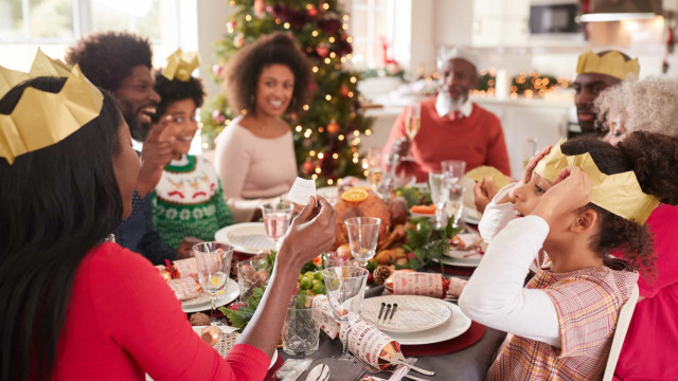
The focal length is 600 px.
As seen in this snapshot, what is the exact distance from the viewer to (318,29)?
4.38 metres

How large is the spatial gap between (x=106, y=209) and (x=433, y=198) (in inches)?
55.9

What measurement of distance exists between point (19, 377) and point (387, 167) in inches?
81.7

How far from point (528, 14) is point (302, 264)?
629cm

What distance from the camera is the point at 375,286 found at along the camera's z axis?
1.67 metres

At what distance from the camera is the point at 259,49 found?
10.8 ft

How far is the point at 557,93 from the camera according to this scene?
20.6 feet

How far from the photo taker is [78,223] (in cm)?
87

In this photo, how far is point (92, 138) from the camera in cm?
88

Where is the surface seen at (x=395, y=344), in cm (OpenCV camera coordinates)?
(12, 31, 122)

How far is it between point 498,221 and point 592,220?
440 millimetres

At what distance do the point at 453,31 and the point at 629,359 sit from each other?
21.3ft

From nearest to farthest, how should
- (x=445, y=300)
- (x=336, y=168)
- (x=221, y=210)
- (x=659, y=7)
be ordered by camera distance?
(x=445, y=300)
(x=221, y=210)
(x=336, y=168)
(x=659, y=7)

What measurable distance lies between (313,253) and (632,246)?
0.72 meters

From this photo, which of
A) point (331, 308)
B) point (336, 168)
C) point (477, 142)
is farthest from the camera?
point (336, 168)

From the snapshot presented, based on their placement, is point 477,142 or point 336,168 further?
point 336,168

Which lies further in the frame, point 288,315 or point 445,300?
point 445,300

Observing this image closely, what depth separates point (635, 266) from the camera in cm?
138

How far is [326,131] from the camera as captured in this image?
453cm

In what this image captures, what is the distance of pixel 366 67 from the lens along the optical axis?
7.29m

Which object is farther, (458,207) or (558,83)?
(558,83)

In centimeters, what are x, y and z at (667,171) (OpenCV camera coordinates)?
(70, -4, 128)

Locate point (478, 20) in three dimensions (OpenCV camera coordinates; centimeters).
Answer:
(167, -204, 717)
